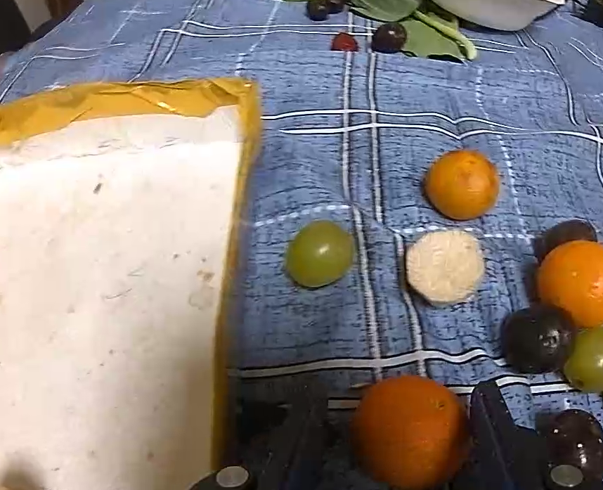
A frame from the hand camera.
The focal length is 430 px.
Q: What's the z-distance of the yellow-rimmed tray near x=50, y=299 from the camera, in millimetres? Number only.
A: 169
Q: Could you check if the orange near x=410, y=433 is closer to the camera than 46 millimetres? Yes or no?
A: No.
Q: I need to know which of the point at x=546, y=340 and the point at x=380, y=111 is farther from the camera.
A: point at x=380, y=111
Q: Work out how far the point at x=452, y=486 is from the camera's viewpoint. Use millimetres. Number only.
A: 114
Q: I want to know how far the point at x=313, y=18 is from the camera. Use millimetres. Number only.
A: 336
